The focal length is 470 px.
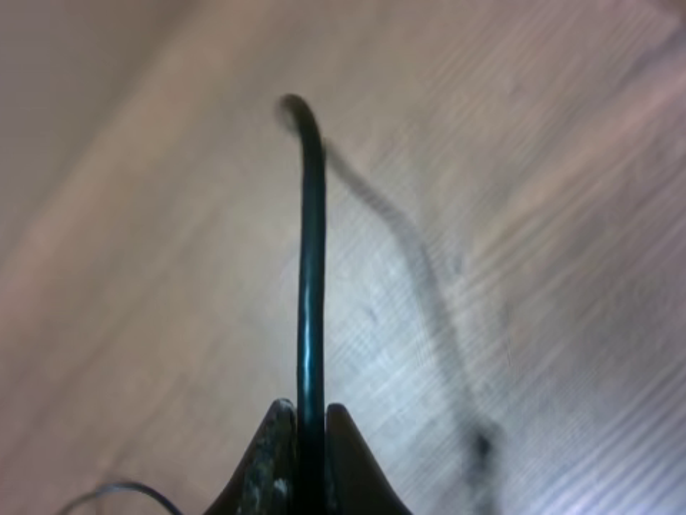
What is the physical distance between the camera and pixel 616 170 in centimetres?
37.0

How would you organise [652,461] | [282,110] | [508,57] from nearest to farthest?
[652,461] < [508,57] < [282,110]

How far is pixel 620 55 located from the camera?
37.6 cm

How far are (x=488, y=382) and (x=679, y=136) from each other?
23.9cm

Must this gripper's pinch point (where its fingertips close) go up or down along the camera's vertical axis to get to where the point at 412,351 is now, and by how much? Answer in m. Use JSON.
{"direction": "down", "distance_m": 0.045}

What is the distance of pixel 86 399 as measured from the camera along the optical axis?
463 mm

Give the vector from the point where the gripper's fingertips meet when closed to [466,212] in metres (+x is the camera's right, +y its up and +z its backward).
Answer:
(0.108, 0.072, -0.298)

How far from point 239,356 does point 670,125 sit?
1.325 feet

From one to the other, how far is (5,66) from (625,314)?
0.54 metres

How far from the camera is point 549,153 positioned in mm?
382

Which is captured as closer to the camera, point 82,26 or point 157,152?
point 82,26

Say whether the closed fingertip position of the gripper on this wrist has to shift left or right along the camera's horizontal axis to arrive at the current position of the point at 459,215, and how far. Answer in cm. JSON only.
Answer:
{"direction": "right", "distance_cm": 10.2}

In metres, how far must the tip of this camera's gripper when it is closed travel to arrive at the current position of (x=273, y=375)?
0.34

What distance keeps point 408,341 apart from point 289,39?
30.4 cm

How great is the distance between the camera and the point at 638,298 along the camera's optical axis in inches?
14.19

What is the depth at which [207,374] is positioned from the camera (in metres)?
0.43

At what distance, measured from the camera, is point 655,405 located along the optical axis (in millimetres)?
353

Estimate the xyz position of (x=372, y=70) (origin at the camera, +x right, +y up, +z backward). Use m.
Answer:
(0.026, 0.169, -0.421)

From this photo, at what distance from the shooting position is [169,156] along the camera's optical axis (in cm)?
46.3

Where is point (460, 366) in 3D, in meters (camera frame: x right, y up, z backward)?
(0.096, -0.090, -0.385)

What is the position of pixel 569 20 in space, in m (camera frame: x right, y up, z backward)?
(0.186, 0.195, -0.386)

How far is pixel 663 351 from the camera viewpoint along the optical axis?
35.4 cm

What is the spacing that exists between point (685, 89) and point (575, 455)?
0.959ft

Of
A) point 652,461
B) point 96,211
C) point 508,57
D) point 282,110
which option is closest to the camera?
point 652,461

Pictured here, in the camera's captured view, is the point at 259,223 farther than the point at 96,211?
No

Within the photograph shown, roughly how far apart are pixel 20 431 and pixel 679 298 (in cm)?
63.0

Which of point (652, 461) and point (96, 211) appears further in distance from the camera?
point (96, 211)
